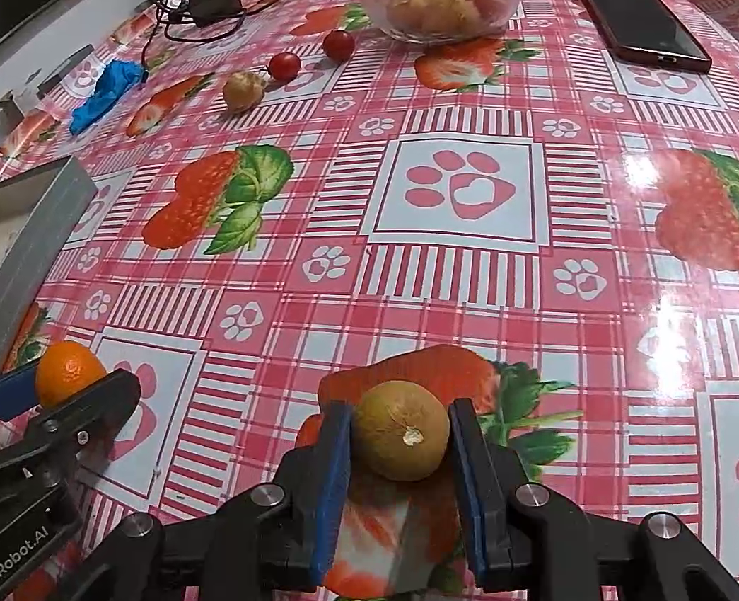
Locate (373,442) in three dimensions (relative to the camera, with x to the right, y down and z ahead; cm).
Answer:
(0.1, 3.4, 10.1)

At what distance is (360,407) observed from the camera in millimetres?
109

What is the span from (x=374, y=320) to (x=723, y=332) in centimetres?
12.7

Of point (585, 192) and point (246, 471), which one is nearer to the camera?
point (246, 471)

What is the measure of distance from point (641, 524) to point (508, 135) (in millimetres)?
182

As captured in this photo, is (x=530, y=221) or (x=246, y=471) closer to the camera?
(x=246, y=471)

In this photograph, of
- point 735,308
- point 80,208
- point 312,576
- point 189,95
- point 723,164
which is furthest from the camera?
point 189,95

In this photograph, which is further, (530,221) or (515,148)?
(515,148)

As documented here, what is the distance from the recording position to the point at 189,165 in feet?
0.80

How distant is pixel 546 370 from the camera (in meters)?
0.13

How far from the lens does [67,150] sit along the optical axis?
34.3 centimetres

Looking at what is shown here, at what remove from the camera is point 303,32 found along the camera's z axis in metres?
0.33

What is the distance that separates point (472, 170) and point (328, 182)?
6.7cm

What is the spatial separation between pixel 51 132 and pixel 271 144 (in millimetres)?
376

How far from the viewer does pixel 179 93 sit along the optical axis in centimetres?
32.3

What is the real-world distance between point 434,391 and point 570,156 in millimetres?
126

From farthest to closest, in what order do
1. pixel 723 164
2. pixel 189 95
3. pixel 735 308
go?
1. pixel 189 95
2. pixel 723 164
3. pixel 735 308

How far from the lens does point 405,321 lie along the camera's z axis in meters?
0.15

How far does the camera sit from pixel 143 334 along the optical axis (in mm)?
175

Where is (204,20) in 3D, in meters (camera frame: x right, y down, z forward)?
(-0.217, -0.353, 0.443)

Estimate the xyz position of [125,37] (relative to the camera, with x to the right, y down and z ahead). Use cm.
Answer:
(-36.3, -37.7, 47.8)

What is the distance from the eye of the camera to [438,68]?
243mm

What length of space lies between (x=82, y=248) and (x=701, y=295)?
31.6 centimetres
